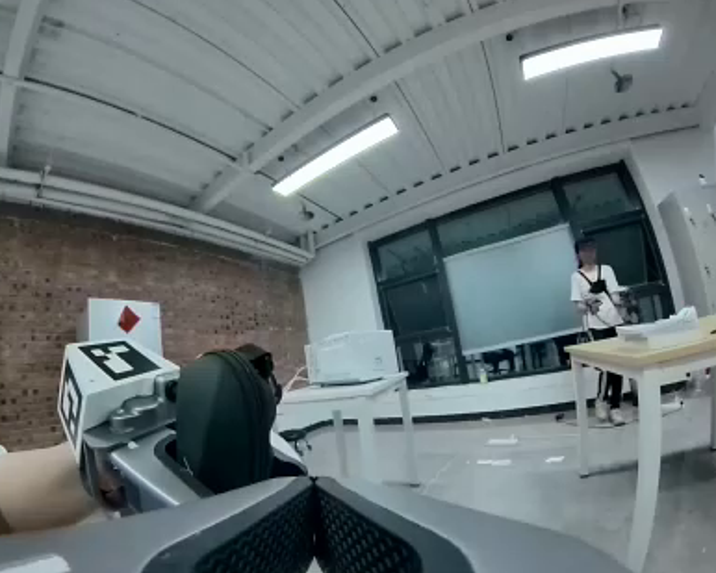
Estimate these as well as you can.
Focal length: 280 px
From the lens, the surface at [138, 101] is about 1557 millimeters away.
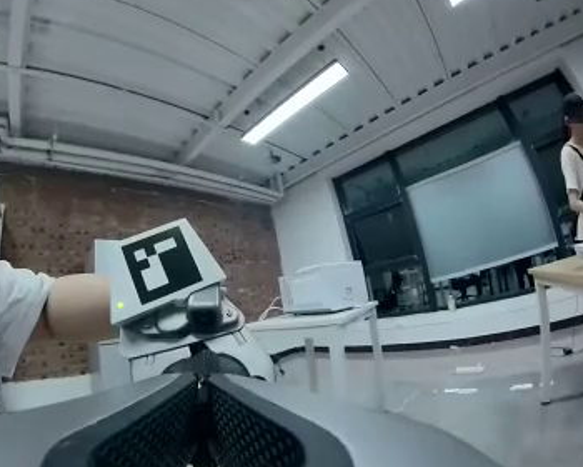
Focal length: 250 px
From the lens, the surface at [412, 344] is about 3048 millimeters away.
